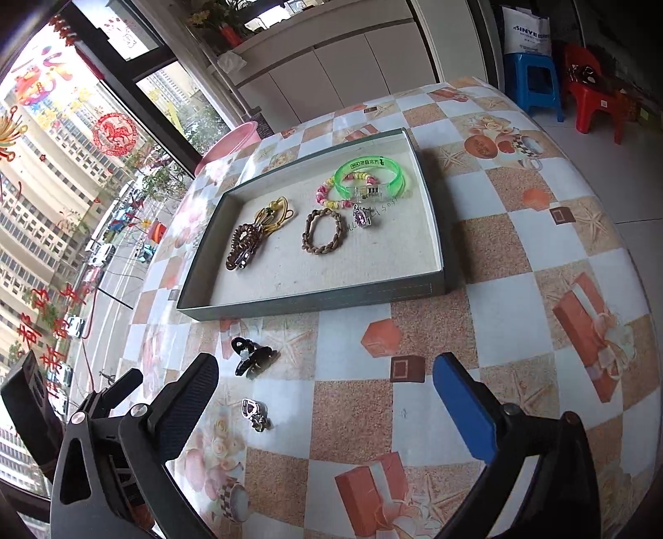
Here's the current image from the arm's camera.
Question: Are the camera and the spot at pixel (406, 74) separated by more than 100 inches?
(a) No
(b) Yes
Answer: a

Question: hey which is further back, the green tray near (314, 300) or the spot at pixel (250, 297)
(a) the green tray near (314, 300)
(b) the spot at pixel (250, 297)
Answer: b

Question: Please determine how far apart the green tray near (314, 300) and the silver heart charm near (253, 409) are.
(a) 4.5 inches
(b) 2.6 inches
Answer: a

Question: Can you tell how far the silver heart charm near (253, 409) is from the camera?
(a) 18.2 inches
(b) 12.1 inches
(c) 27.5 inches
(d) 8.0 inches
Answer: d

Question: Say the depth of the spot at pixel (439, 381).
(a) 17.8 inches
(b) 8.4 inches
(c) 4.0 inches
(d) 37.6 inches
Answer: c

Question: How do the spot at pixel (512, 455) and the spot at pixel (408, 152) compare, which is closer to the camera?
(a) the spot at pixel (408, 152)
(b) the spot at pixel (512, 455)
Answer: b

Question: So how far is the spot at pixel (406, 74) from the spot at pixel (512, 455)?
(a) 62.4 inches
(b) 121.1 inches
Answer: a

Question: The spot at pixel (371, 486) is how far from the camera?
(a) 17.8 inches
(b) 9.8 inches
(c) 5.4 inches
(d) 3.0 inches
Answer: c

